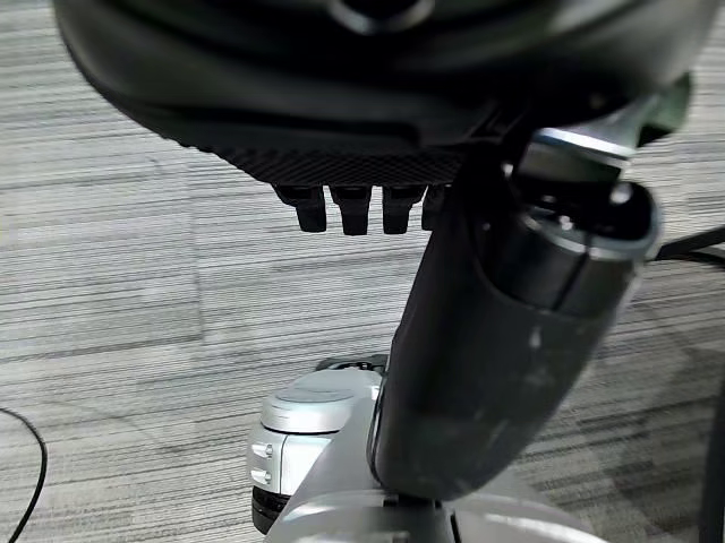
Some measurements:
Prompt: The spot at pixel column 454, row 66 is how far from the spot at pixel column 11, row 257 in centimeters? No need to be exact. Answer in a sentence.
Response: Measured in 3D, the distance from the spot at pixel column 11, row 257 to the spot at pixel column 454, row 66 is 82 cm.

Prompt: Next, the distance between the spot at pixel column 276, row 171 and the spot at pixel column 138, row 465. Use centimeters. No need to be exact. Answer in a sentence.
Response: The real-world distance between the spot at pixel column 276, row 171 and the spot at pixel column 138, row 465 is approximately 66 cm.

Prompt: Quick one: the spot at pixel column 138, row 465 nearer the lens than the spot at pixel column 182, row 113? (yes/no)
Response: no

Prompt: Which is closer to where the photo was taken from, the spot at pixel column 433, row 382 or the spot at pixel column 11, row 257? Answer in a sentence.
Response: Comparing how far the spot at pixel column 433, row 382 and the spot at pixel column 11, row 257 are from the camera, the nearer is the spot at pixel column 433, row 382.

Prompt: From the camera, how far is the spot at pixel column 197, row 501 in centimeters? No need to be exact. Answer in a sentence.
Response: The estimated depth of the spot at pixel column 197, row 501 from the camera is 54 cm.

